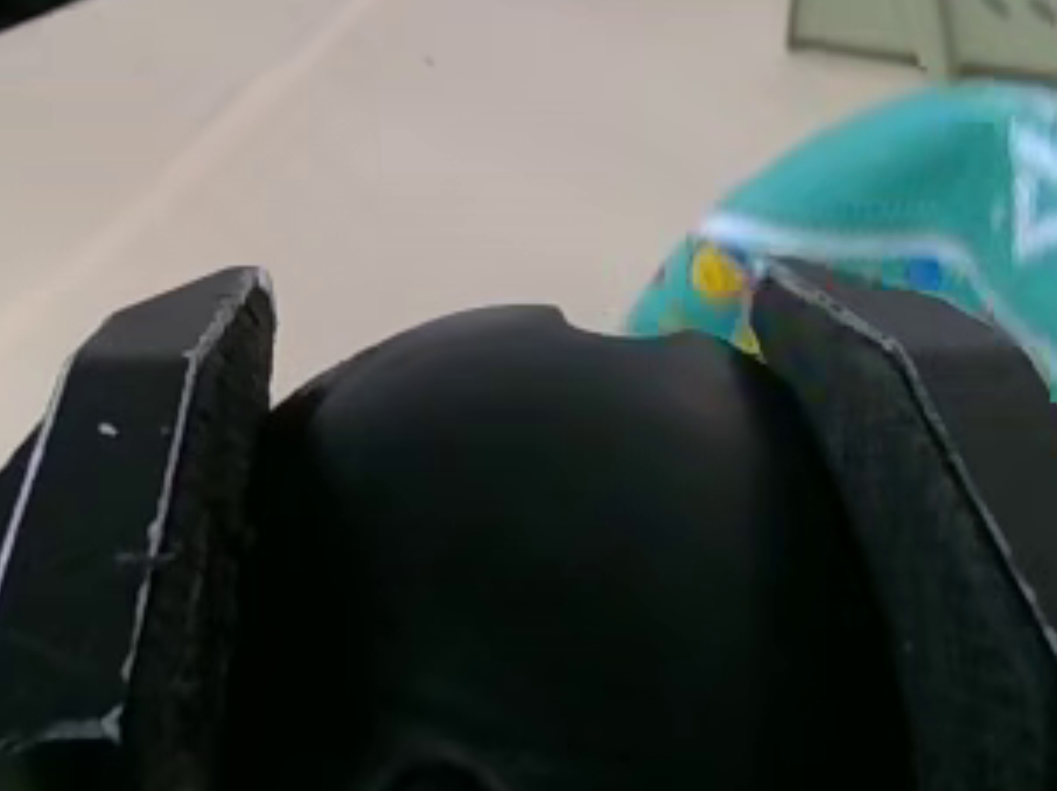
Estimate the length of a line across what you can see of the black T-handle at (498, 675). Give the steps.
Real span ~ 3.5 cm
Opposite edges: (236, 675), (890, 675)
Apparent span = 890 - 236 = 654 px
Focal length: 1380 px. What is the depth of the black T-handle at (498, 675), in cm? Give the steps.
Distance = focal length * real span / apparent span = 1380 * 3.5 / 654 = 7.4 cm
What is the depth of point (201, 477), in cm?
7.2
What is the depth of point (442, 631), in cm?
7.0
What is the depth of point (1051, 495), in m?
0.06
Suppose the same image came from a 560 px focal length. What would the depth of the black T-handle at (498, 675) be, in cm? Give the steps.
Distance = focal length * real span / apparent span = 560 * 3.5 / 654 = 3.0 cm
